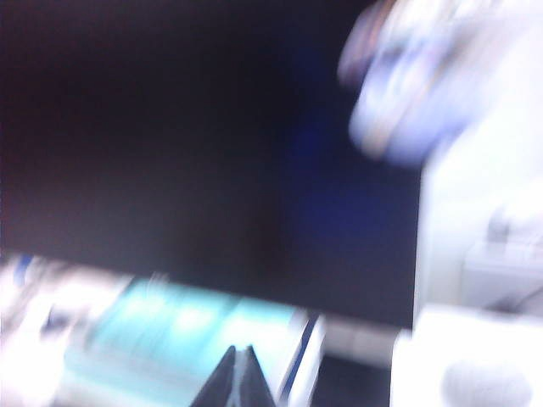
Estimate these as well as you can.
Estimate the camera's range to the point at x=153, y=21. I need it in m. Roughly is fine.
0.27m

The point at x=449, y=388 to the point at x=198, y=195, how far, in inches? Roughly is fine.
11in

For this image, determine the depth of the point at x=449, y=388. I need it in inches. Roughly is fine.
13in

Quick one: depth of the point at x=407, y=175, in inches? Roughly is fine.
10in

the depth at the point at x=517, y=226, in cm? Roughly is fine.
52cm

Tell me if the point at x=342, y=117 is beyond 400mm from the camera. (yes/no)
No

